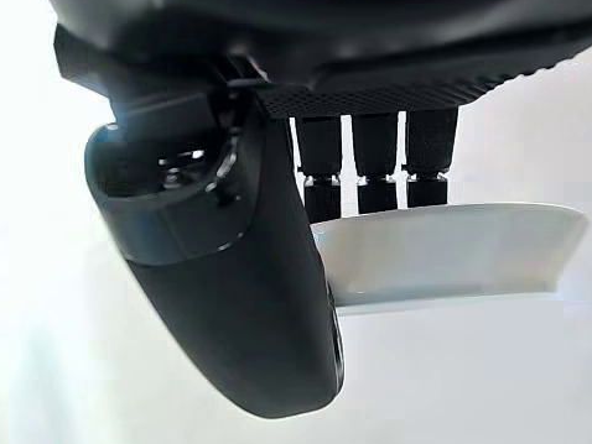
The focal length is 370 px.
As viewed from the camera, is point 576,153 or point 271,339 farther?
point 576,153

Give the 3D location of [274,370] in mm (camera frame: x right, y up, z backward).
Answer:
(-5, -32, -81)

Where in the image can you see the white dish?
(450, 256)

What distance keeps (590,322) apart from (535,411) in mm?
167

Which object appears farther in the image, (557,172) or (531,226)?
(557,172)

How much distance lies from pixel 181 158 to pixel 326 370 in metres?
0.058

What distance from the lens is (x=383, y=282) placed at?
4.56 inches

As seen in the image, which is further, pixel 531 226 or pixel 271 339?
pixel 531 226

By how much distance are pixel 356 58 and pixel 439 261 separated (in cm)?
8.4

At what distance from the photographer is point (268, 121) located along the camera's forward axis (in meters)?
0.068

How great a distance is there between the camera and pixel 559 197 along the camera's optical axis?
53.1 cm

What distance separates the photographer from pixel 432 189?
0.510ft

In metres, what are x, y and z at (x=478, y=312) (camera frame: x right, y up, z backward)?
(0.304, -0.151, -0.605)

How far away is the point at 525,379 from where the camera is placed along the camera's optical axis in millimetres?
571

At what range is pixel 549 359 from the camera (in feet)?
1.806

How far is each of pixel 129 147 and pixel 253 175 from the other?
2.0 cm

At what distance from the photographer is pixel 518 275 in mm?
127

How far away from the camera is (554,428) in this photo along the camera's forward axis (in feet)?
1.803
